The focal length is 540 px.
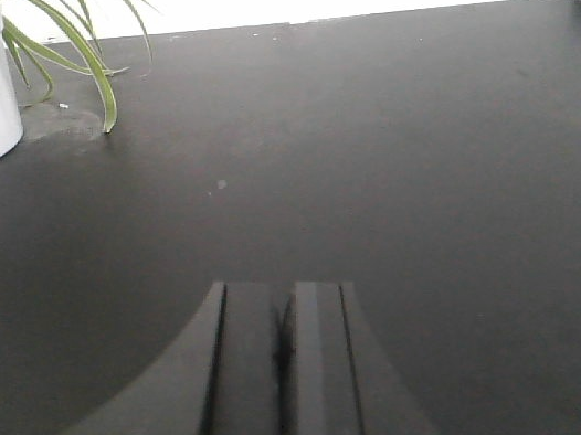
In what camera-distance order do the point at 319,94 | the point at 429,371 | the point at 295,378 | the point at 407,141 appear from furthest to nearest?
the point at 319,94, the point at 407,141, the point at 429,371, the point at 295,378

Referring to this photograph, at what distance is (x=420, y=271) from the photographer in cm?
34.2

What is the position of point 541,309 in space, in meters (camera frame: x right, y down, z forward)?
(0.138, 0.050, 0.308)

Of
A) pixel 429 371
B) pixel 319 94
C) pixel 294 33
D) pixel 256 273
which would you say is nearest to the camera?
pixel 429 371

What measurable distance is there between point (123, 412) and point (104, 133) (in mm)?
526

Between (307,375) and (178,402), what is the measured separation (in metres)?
0.020

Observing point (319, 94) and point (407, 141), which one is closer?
point (407, 141)

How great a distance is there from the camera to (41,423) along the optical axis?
0.274 meters

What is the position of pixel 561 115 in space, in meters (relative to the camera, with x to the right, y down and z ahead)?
(0.247, -0.094, 0.498)

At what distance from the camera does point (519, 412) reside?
256 millimetres

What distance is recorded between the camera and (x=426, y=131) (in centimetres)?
49.6

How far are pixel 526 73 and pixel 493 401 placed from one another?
435mm

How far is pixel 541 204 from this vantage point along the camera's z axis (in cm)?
38.9

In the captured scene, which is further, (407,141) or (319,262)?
(407,141)

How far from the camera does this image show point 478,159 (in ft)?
1.471

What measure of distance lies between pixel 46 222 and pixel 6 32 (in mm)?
246

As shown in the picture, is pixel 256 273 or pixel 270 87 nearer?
pixel 256 273

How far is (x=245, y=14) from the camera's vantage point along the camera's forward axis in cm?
83.3

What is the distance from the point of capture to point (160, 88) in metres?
0.660

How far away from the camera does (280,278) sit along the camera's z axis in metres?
0.348

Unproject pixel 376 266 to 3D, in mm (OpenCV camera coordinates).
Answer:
(54, 31, 349)

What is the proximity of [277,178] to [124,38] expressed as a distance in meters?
0.543

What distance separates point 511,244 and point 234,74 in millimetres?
432
